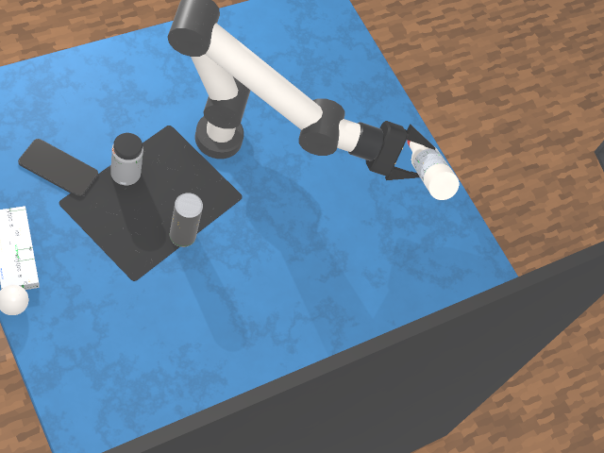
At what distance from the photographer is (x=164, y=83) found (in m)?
2.209

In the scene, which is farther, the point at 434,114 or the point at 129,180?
the point at 434,114

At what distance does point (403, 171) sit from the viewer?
2072mm

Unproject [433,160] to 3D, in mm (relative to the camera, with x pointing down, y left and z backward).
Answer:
(-129, -259, -2012)

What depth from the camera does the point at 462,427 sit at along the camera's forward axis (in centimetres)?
277.3

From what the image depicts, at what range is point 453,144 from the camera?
320.7 cm

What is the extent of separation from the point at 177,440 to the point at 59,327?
0.633 meters

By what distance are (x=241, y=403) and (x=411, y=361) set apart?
367mm

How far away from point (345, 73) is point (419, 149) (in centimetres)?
34.0

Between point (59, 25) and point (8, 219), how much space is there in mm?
1320

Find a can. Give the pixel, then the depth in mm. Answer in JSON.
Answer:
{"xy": [186, 219], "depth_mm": 1929}

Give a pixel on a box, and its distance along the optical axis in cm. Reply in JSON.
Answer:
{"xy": [16, 250], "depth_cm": 193.8}

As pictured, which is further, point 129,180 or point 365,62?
point 365,62

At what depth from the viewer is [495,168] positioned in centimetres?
319.6

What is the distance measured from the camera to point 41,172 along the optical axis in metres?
2.043

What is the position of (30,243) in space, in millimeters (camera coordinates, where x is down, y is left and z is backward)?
(33, 518, -1949)

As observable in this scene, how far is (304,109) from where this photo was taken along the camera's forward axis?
6.408 ft

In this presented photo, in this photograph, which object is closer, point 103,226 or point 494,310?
point 494,310

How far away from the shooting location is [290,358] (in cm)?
197.1
